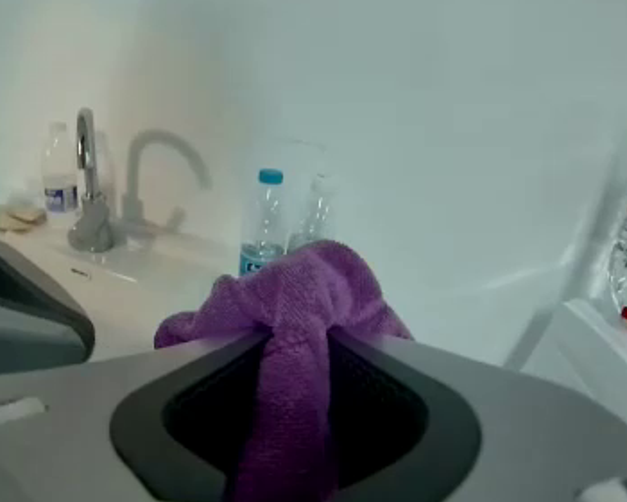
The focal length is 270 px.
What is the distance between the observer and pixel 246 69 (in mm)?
352

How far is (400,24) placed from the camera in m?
0.315

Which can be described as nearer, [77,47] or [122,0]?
[122,0]

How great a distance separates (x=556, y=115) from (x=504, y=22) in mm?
198

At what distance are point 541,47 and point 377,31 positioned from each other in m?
0.314

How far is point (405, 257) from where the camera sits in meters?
0.492

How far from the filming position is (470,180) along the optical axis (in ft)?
1.394

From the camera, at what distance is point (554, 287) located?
0.531m

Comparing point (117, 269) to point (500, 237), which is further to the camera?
point (500, 237)

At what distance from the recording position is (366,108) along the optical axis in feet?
1.239

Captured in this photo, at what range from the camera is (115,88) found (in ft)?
1.177

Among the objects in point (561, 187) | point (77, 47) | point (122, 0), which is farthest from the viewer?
point (561, 187)

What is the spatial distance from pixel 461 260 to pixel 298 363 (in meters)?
0.493

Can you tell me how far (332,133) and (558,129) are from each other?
1.432ft

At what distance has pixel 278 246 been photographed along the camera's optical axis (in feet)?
1.239

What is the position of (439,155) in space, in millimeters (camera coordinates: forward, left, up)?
(407, -212, 153)

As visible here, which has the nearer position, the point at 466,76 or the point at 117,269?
the point at 466,76

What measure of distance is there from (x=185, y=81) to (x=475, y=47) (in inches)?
19.07

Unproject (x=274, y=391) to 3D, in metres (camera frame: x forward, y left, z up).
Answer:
(0.098, 0.014, -0.052)

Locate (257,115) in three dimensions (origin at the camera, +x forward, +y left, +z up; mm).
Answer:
(386, 90, 211)

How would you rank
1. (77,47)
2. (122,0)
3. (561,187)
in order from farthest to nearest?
1. (561,187)
2. (77,47)
3. (122,0)

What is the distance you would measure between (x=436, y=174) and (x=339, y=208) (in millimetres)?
176

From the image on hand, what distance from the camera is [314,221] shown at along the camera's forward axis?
36.0cm
